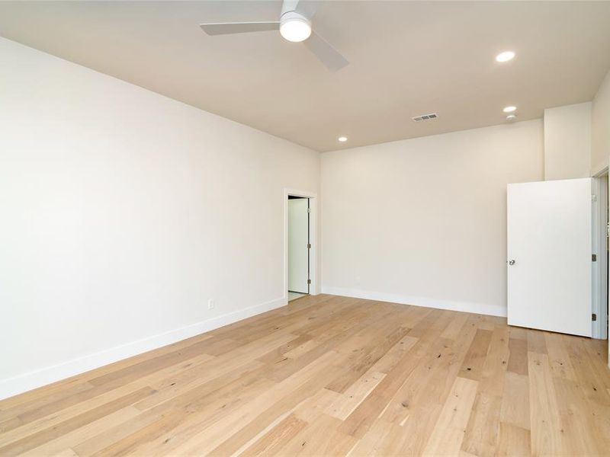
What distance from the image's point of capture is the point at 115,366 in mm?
3125

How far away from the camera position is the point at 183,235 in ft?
12.8

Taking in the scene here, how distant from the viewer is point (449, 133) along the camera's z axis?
5.14m

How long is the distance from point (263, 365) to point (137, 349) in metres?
1.44

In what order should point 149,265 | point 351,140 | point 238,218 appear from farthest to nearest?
1. point 351,140
2. point 238,218
3. point 149,265

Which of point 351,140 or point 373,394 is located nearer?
point 373,394

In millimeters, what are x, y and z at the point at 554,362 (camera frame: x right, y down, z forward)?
(2526, 1363, 3131)

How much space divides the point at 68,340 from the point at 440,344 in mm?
3882

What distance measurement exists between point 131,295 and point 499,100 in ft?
15.9

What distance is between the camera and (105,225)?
319 centimetres

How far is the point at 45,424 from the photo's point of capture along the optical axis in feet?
7.33

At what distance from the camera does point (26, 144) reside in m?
2.70

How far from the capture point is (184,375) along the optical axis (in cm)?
294

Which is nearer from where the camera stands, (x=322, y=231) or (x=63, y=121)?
(x=63, y=121)

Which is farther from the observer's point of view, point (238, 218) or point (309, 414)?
point (238, 218)

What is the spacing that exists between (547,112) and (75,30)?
5301 millimetres

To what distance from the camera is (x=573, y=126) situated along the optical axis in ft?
13.0

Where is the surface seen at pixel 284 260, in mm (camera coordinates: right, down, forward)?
(-367, 558, 5463)

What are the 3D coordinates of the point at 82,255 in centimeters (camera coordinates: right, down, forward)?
(-214, 26, 302)

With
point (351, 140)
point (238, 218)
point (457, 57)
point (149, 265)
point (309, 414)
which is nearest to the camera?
point (309, 414)

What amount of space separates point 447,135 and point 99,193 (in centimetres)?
502

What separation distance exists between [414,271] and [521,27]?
3867 millimetres

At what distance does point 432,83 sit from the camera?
3.33m
